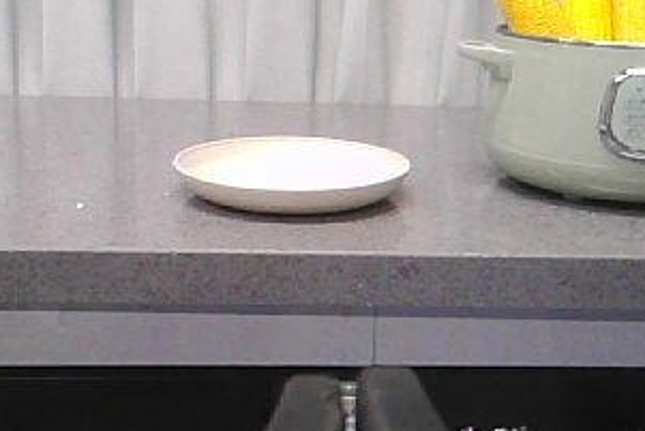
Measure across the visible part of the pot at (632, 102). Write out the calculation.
Real size ≈ 12.2 cm
Edges: (632, 43), (632, 200)
Size in the image = 200 - 43 = 157 px
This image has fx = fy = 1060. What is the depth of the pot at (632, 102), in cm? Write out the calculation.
Distance from the camera = focal length * real size / size in the image = 1060 * 12.2 / 157 = 82.4 cm
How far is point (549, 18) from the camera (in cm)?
90.2
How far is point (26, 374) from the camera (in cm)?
74.1
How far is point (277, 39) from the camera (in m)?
1.32
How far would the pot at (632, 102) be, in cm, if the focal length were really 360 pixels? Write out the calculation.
Distance from the camera = focal length * real size / size in the image = 360 * 12.2 / 157 = 28.0 cm
